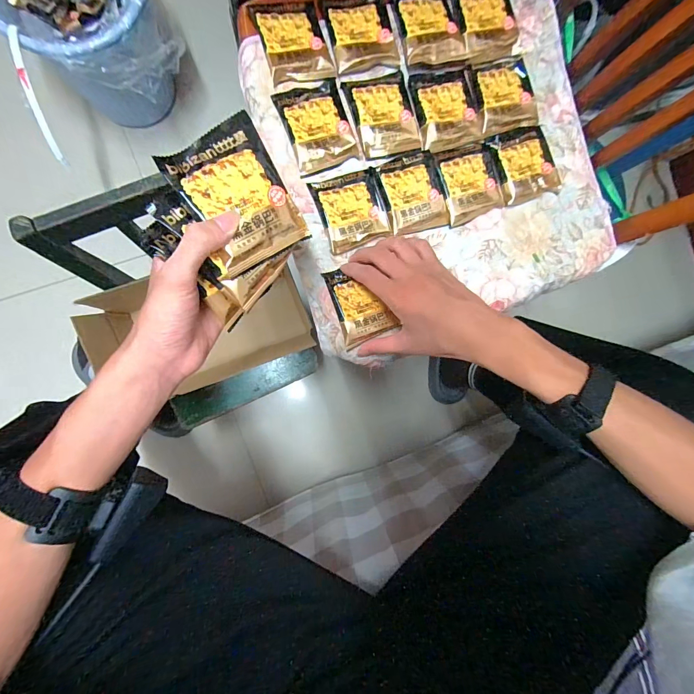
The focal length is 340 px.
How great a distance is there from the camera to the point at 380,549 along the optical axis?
1.635ft

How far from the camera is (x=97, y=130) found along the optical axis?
0.771 meters

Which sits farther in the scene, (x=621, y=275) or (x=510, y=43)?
(x=621, y=275)

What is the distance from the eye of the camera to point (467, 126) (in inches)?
16.43

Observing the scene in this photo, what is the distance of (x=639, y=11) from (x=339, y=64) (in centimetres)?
33.4

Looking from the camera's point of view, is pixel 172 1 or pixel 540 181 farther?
pixel 172 1

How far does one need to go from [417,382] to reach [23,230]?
2.546ft

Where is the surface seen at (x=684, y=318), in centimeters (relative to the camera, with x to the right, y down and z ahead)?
(106.5, -9.0, 108.3)

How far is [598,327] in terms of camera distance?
129.1cm

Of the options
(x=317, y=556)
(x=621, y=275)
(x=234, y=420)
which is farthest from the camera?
(x=621, y=275)

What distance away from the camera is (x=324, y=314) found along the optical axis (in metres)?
0.406

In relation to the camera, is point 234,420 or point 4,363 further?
point 4,363

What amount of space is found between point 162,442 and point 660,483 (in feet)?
2.841

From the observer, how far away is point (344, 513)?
626mm

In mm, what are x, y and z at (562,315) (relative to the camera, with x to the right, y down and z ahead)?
(852, -123, 1356)

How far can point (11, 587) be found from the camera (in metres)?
0.225

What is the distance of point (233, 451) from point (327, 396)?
0.263m

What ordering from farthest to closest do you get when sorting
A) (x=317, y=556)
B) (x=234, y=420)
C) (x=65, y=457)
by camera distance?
(x=234, y=420)
(x=317, y=556)
(x=65, y=457)

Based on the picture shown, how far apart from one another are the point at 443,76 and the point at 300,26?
0.175 m

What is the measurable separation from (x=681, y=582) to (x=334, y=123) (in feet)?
1.738

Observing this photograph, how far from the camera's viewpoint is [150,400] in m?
0.265

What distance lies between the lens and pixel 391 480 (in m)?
0.700

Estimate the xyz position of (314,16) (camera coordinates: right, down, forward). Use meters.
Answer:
(-0.037, -0.376, 0.391)
